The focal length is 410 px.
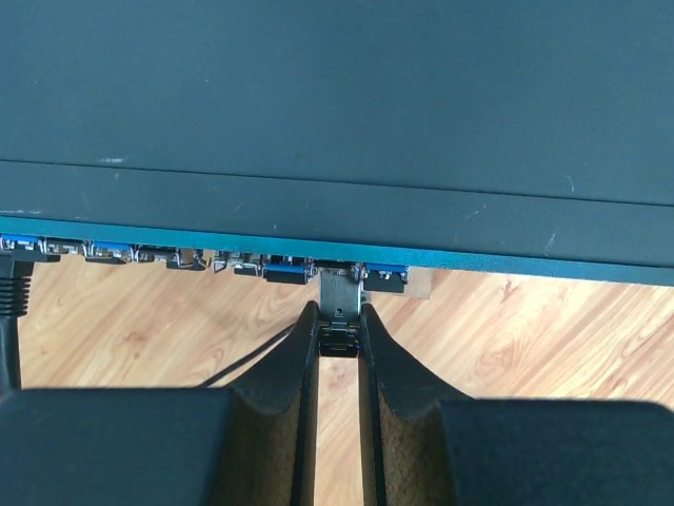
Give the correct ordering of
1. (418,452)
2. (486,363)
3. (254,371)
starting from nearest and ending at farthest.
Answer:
(418,452)
(254,371)
(486,363)

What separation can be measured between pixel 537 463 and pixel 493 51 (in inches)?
4.08

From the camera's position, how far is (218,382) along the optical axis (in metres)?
0.444

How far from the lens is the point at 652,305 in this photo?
405mm

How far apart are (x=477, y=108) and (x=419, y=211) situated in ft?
0.100

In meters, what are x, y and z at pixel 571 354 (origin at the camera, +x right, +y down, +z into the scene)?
(0.230, 0.100, 0.413)

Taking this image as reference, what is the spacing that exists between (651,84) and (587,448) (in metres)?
0.109

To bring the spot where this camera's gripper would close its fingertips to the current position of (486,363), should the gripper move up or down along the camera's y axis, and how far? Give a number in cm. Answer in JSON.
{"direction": "down", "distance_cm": 8.9}

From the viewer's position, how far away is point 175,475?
3.0 centimetres

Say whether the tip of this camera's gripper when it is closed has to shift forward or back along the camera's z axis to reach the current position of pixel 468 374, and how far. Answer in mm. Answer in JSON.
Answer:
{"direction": "forward", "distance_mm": 273}

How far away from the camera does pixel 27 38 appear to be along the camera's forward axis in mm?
112

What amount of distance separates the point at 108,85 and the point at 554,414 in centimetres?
12.7

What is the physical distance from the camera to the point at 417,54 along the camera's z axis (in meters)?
0.106

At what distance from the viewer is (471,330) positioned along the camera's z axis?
1.378 ft

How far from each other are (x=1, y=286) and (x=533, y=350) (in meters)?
0.424

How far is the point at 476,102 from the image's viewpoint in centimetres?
10.6

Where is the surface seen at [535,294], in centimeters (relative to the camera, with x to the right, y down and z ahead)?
(19.3, 3.9, 41.4)

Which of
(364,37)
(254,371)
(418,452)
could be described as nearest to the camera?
(418,452)

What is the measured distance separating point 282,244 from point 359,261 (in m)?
0.021

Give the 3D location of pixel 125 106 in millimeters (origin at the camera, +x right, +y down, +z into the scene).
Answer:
(-60, -41, 111)

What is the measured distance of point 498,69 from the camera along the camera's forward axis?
0.105 metres

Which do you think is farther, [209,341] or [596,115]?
[209,341]

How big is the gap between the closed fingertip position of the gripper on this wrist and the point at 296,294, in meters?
0.289

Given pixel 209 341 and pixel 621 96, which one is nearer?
pixel 621 96

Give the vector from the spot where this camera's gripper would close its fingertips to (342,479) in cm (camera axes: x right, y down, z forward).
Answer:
(0.0, 21.8, 28.8)

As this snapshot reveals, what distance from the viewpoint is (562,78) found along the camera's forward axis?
104mm

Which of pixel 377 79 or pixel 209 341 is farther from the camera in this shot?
pixel 209 341
